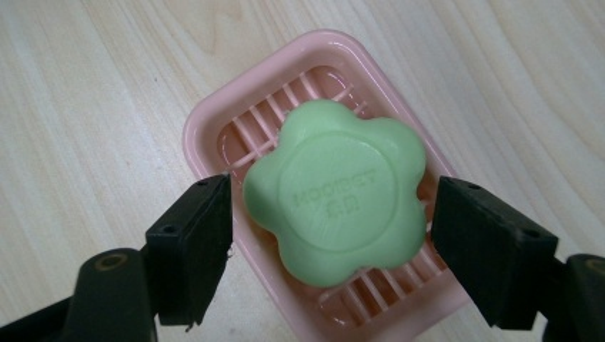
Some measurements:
In this image, the point at (56,74) is behind the point at (304,175) by roughly 65 millimeters.
The distance of the point at (304,175) from the point at (56,74) is about 157 millimeters.
The estimated depth of the point at (514,77) from the camera is 150 millimeters.
Along the camera's viewing axis, the point at (478,322) is 144 millimeters out.
The point at (430,60) is at a depth of 153 millimeters.
